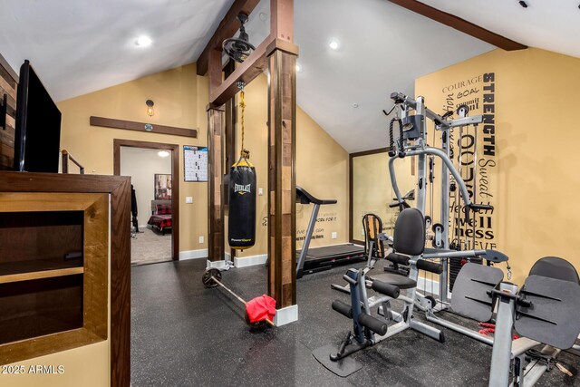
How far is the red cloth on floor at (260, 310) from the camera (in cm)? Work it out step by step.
Endpoints: (245, 308), (276, 308)
Real span ~ 28.0 cm
Span in pixels = 276 - 245 = 31 px
Focal length ~ 270 px
Distance from the camera = focal length * real span / span in pixels = 270 * 28.0 / 31 = 243.9 cm
